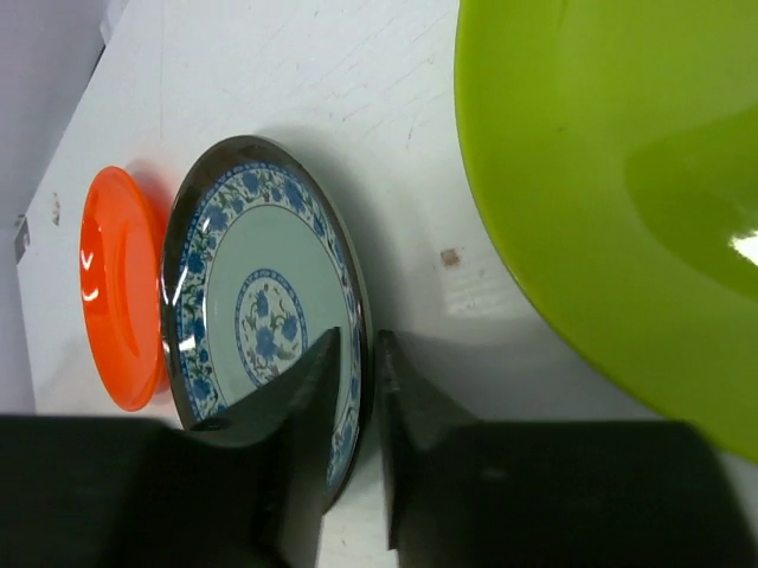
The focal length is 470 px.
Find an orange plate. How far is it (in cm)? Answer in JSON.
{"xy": [120, 245], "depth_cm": 29.9}
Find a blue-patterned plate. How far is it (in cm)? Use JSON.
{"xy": [258, 277], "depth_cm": 19.0}
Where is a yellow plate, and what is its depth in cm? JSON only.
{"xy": [606, 111], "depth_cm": 9.1}
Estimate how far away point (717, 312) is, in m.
0.081
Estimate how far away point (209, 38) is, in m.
0.218
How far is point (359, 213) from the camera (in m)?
0.152
